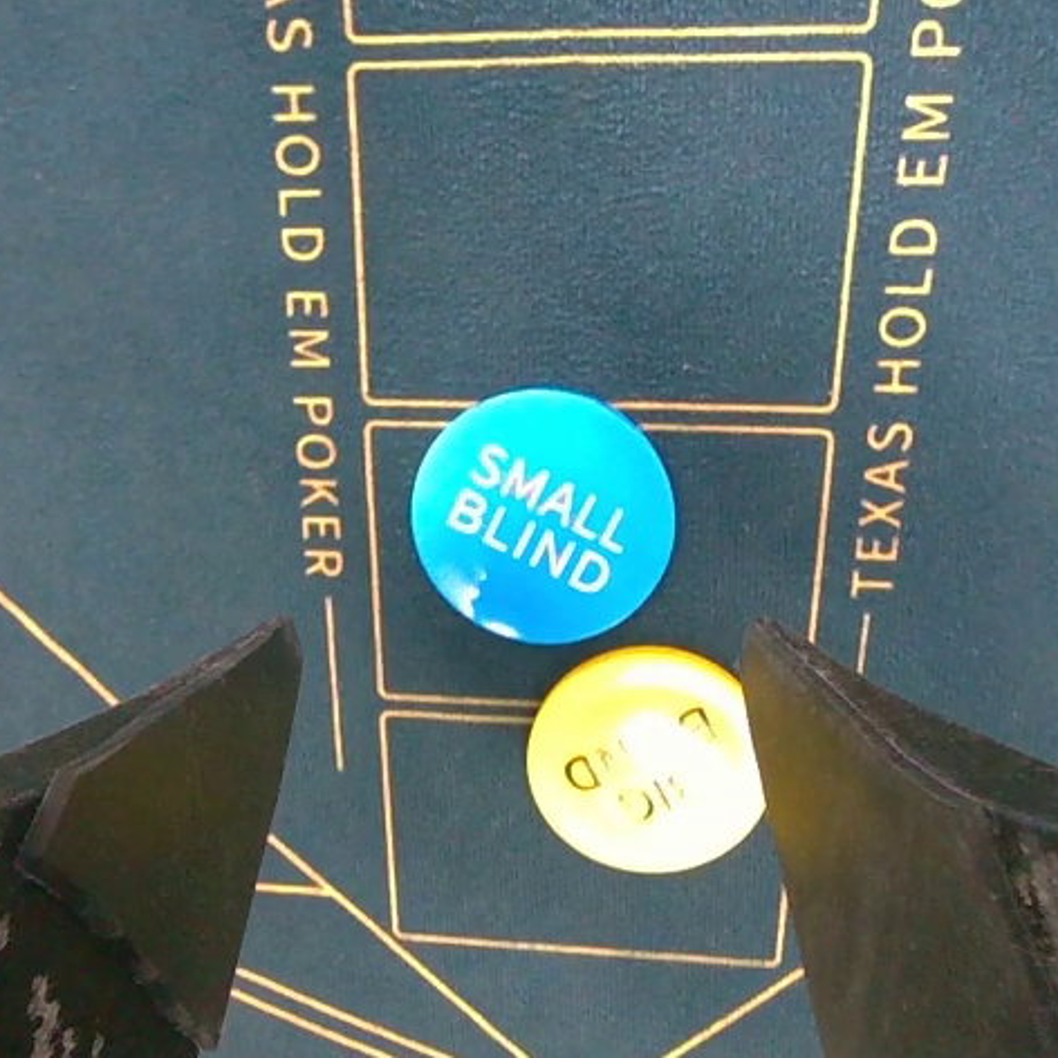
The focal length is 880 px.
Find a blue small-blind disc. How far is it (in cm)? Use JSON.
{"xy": [545, 516], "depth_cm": 16.7}
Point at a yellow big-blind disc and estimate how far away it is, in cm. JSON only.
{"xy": [646, 758], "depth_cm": 17.9}
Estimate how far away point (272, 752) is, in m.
0.13
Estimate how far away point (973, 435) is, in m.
0.16
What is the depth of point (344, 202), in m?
0.16
